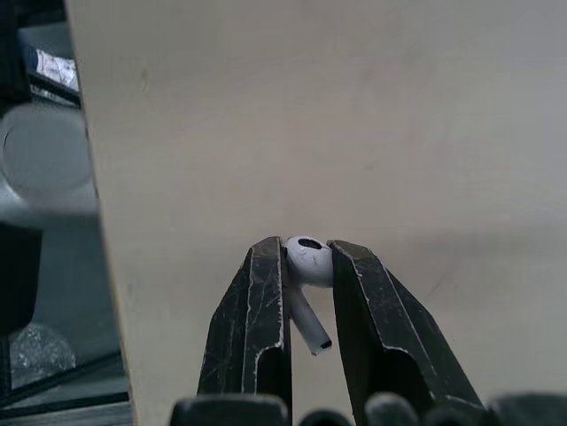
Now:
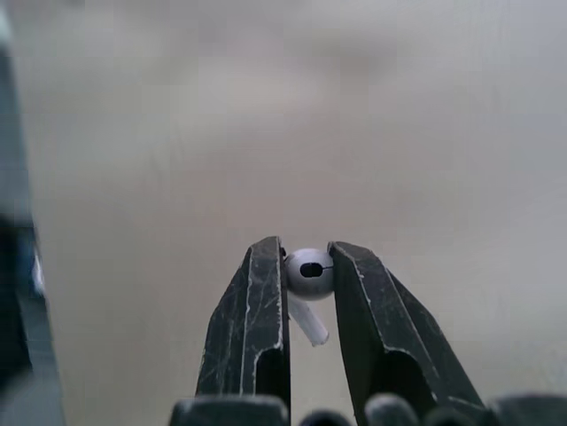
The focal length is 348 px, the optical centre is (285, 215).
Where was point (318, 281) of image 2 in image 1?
moved
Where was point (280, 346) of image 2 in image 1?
on the gripper
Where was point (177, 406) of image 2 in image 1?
on the gripper
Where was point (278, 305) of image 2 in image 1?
on the gripper
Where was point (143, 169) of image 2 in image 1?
out of view
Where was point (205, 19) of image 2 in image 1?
out of view
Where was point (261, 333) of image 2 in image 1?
on the gripper
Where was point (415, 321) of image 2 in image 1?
on the gripper
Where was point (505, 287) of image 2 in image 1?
out of view
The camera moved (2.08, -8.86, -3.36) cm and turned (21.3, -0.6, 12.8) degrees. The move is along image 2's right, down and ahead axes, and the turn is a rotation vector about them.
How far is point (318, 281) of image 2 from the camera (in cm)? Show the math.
Match in image 1: it moved, so can't triangulate
Depth by eye: about 9.3 cm
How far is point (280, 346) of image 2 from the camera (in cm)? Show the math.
Match in image 1: it moves with the camera, so can't triangulate
Depth by eye: about 5.8 cm
